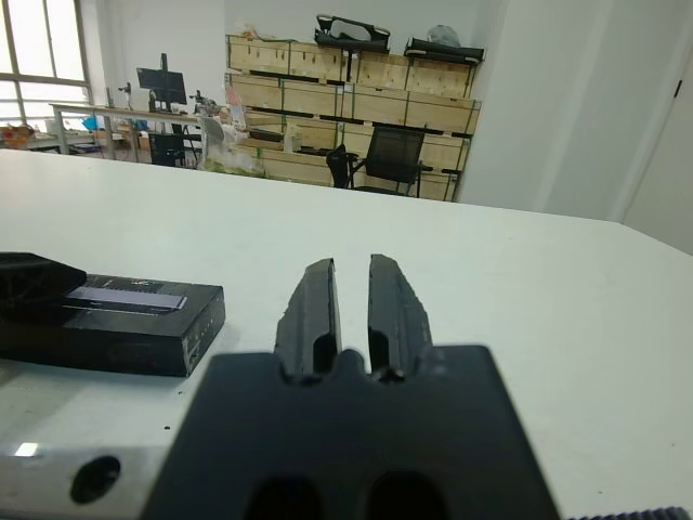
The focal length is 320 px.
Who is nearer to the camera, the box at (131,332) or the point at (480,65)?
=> box at (131,332)
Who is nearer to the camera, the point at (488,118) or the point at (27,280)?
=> point at (27,280)
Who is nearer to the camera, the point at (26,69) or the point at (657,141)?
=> point at (657,141)
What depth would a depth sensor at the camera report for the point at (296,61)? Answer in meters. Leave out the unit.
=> 2.53
